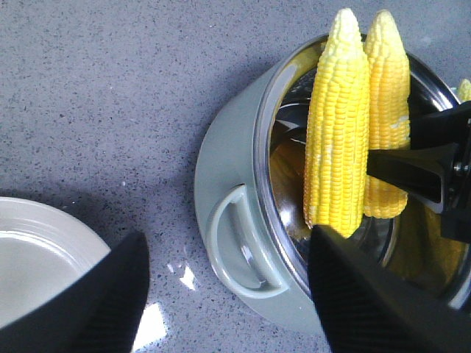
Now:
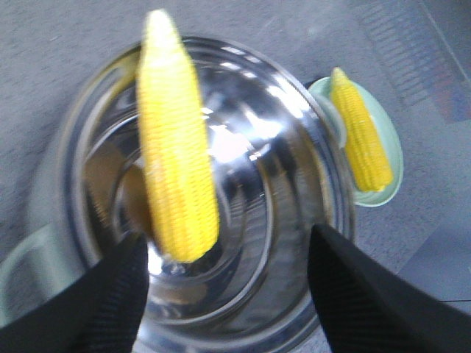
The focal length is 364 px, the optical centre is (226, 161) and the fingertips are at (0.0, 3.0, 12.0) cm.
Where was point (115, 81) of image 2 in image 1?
[301, 67]
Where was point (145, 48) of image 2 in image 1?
[330, 41]
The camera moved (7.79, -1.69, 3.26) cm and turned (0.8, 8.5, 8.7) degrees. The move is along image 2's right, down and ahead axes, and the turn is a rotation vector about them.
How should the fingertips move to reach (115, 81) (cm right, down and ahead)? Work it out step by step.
In image 1: (301, 67)
Lens distortion: small
Corrected for the turn = (301, 67) rotated by (-0.8, -8.5, -8.7) degrees = (232, 68)
Disparity in x = 232 - 115 = 117 px
Pixels from centre = 232 - 226 = 6 px
Depth = (focal length * move right - pixels from centre * move ahead) / disparity = (364 * 7.79 - 6 * 3.26) / 117 = (2835.56 - 19.56) / 117 = 2816 / 117 = 24.1 cm
Right of the camera = (x - centre x) * depth / focal length = (115 - 226) * 24.1 / 364 = -7.3 cm
Down from the camera = (y - centre y) * depth / focal length = (81 - 161) * 24.1 / 364 = -5.3 cm
From the fingertips = (right, down, depth) - fingertips = (-7.3, -5.3, 24.1) - (0.0, 3.0, 12.0) = (-7.3, -8.3, 12.1) cm
Would closing now pinch that exact spot? no
